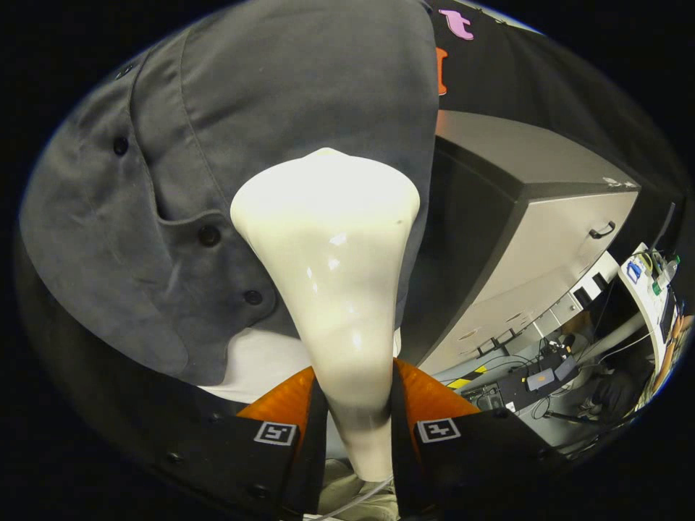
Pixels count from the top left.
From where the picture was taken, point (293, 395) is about 9.8 cm away.
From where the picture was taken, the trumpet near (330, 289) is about 11.1 cm away.
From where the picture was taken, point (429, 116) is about 13.5 cm away.
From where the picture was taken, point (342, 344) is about 10.6 cm away.
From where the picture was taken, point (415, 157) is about 15.9 cm away.
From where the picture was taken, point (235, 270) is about 16.8 cm away.
